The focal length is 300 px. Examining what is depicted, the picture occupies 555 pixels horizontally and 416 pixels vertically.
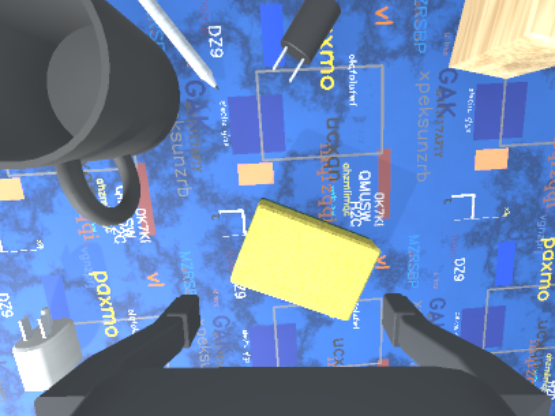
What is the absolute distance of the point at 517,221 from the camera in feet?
0.753

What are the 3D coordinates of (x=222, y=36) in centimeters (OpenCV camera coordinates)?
(-3.5, -11.4, 19.8)

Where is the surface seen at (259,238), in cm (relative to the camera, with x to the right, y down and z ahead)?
(-1.1, 1.9, 20.0)

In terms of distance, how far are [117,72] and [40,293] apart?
19.9 cm

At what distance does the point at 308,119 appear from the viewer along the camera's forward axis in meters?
0.211

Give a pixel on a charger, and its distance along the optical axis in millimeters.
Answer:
[310, 27], 179 millimeters

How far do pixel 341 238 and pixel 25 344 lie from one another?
222 millimetres

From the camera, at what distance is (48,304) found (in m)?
0.238

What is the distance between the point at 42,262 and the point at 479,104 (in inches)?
13.31

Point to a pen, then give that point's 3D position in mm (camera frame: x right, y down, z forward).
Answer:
(154,10), at (-75, -122, 187)

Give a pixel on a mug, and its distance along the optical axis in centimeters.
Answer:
(45, 72), 19.7 centimeters

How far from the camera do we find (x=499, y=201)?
0.741 ft

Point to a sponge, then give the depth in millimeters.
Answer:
[304,259], 204 millimeters

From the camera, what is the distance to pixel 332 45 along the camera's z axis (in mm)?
200

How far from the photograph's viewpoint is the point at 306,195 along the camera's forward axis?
22.3 cm

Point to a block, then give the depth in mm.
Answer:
(543,7), 136 mm

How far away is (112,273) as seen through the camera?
9.20 inches

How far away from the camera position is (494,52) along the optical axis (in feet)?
0.543
